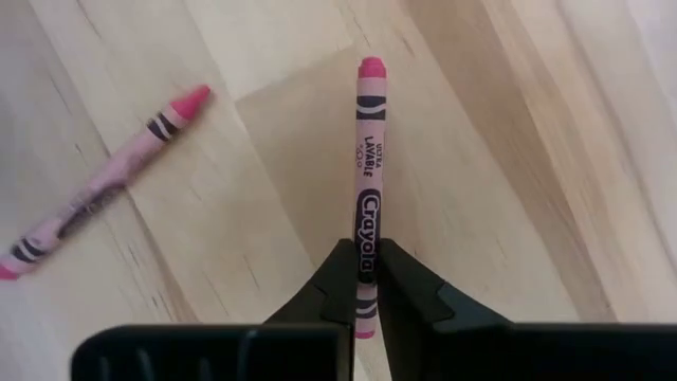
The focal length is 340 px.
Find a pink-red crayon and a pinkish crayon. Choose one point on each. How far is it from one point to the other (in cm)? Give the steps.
Pink-red crayon: at (128, 160), depth: about 11.3 cm
Pinkish crayon: at (370, 142), depth: about 9.2 cm
Gap in the image plane: about 7.8 cm
Depth gap = 11.3 - 9.2 = 2.1 cm
Total distance = sqrt(gap in the image plane^2 + depth gap^2) = sqrt(7.8^2 + 2.1^2) = 8.1 cm
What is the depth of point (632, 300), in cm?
12.2
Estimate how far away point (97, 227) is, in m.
0.12
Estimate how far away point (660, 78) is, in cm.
11.9
